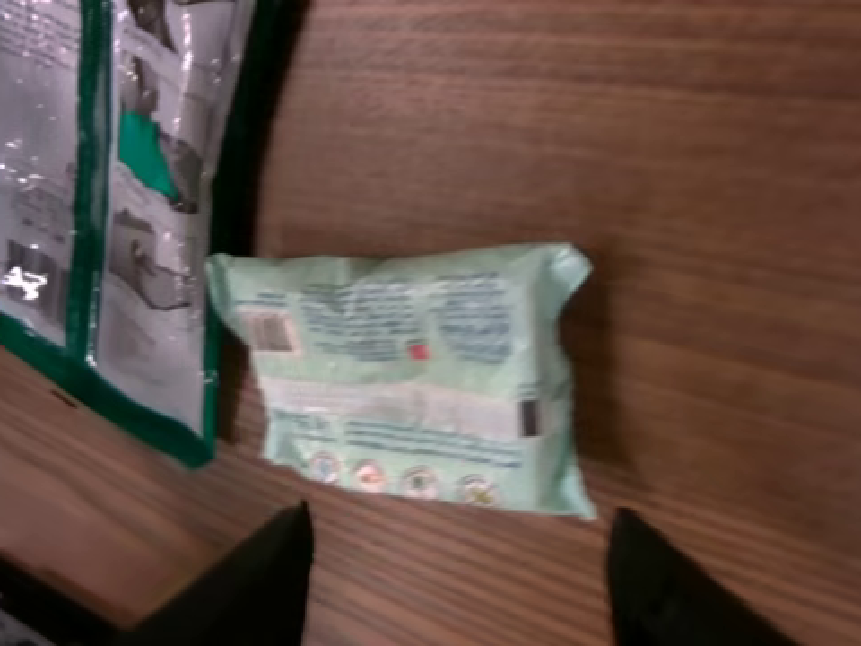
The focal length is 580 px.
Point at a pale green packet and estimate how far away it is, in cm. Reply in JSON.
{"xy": [411, 365], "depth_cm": 16.5}
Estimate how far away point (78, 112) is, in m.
0.214
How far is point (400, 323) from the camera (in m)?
0.162
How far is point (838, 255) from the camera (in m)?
0.135
